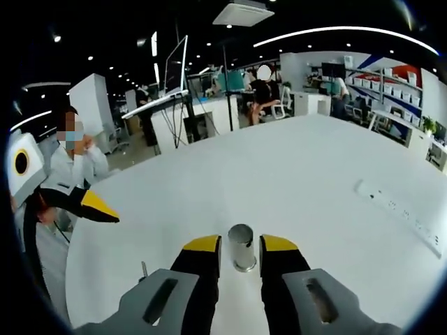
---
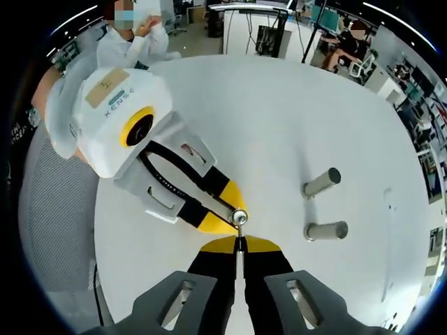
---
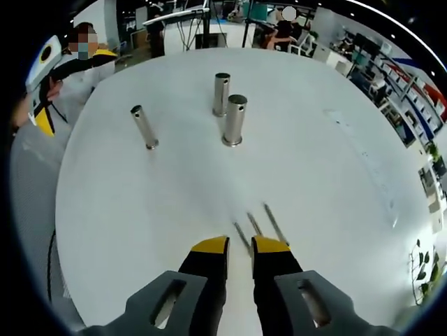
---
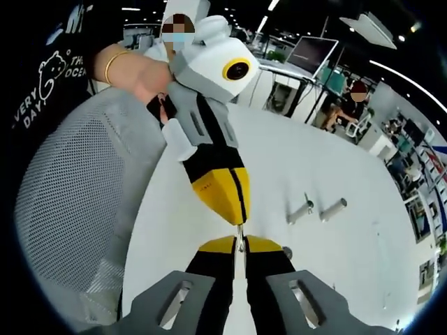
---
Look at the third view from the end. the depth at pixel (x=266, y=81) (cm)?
28.3 centimeters

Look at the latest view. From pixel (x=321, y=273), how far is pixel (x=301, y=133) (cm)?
42.7 centimeters

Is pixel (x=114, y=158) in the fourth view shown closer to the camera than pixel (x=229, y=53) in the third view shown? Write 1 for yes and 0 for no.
1

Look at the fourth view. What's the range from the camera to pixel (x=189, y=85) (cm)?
11.0 centimeters

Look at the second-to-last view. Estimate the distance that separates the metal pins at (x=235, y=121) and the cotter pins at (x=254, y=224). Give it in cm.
10.8 centimeters

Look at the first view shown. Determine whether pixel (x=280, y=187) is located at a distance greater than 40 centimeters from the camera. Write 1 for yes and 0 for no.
0

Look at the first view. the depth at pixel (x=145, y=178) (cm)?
31.5 centimeters

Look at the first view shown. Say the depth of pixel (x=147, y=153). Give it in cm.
246.8 centimeters

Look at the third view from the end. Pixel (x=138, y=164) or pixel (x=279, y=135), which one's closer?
pixel (x=138, y=164)

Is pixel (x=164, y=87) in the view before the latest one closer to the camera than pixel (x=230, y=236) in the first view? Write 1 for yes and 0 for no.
0

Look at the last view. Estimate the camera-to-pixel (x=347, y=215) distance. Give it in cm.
26.5 centimeters

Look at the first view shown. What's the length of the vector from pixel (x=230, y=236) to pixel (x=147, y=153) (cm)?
289.3 centimeters

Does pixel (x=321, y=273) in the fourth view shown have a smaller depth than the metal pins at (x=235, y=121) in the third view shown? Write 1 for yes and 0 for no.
0

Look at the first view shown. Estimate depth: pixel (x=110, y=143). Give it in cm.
290.6 centimeters

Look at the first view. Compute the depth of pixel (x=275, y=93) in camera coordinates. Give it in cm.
192.3 centimeters

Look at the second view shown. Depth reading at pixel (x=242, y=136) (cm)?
21.9 centimeters

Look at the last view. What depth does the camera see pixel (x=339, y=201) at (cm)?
20.9 centimeters

